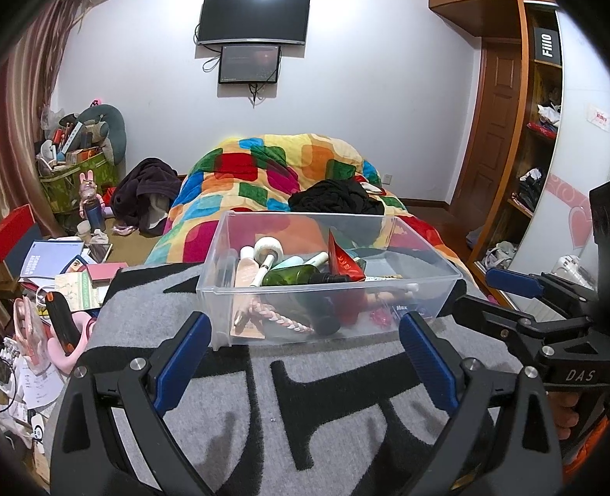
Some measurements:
**Which of the grey-and-black blanket near (x=344, y=404) or the red packet near (x=344, y=263) is the shorter distance from the camera? Answer in JSON.**
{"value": "grey-and-black blanket"}

**How far does the spot at (x=140, y=342) lie from the point of view of this shot? (in inches) Answer in JSON.**
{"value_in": 7.2}

**Is the spot at (x=299, y=427) nearer to the camera than the spot at (x=132, y=212), or the other way round? Answer in JSON.**
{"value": "spot at (x=299, y=427)"}

**Depth of the spot at (x=215, y=162) from the viewer? (in inches) Answer in JSON.**
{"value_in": 30.8}

**what depth is the spot at (x=197, y=413) at
(in inches) Answer in JSON.**
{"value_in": 5.5}

